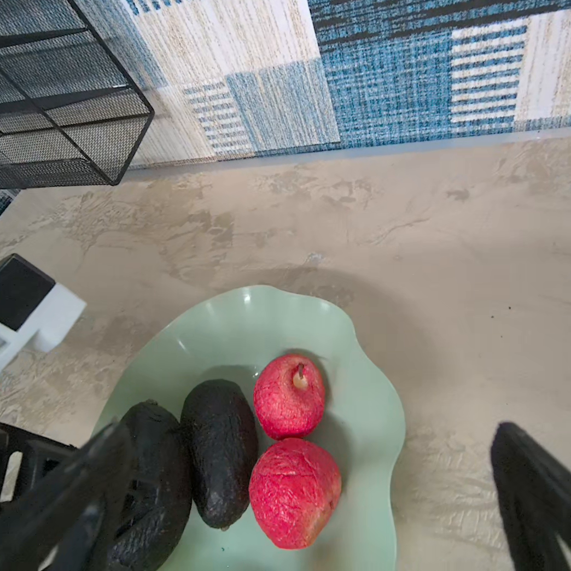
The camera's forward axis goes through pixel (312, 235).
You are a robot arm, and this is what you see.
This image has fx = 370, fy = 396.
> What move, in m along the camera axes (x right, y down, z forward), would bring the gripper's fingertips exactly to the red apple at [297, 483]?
-0.008, 0.091, 0.133
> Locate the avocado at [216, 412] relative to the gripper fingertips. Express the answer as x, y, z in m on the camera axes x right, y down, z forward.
-0.068, 0.069, 0.176
